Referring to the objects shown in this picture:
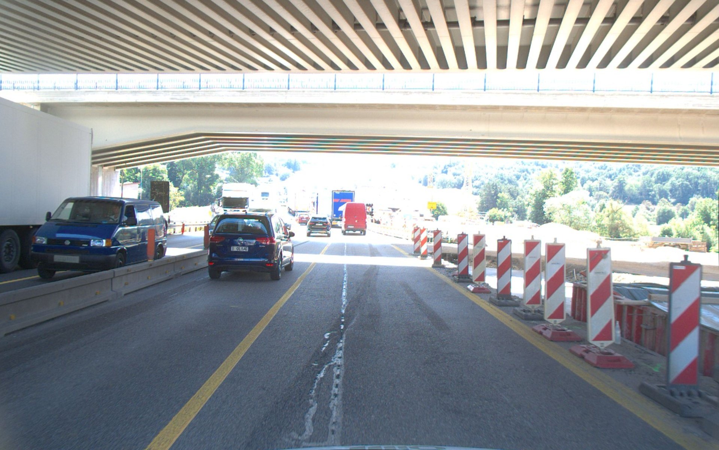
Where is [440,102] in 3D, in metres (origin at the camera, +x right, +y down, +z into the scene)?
(3.54, -5.32, 28.50)

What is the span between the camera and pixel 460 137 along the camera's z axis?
97.2 ft

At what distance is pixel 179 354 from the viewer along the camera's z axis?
6.92 meters

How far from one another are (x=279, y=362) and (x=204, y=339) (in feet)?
5.32

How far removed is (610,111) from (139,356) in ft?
85.6

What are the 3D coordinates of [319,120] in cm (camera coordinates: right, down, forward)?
(-239, -496, 3139)

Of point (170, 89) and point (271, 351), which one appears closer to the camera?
point (271, 351)

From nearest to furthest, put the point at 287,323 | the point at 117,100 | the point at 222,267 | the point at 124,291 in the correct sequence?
1. the point at 287,323
2. the point at 124,291
3. the point at 222,267
4. the point at 117,100

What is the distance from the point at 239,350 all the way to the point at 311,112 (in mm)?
25272

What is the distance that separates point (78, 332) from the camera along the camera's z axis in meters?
8.00

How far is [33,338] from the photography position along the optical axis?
24.9ft

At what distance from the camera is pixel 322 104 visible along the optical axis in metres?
29.9

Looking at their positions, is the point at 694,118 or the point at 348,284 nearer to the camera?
the point at 348,284

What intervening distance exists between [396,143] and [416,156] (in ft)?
19.0

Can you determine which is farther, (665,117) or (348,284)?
(665,117)

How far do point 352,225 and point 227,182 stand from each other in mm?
12324

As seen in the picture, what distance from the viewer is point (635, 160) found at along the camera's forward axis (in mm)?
37211

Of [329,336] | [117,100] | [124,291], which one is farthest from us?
[117,100]

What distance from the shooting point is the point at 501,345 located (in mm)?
7653

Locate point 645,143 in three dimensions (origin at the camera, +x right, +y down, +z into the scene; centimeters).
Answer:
(1389, -369, 3005)

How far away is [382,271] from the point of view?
18.5m

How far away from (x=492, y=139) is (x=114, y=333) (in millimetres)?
26170

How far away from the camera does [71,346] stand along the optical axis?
7194mm
